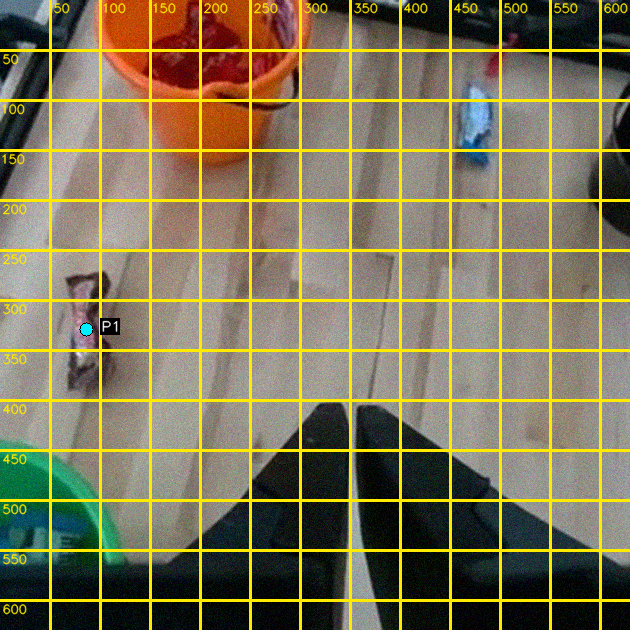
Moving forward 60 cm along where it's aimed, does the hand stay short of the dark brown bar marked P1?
No.
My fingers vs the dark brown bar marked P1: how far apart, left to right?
My estimate is 17.6 cm left.
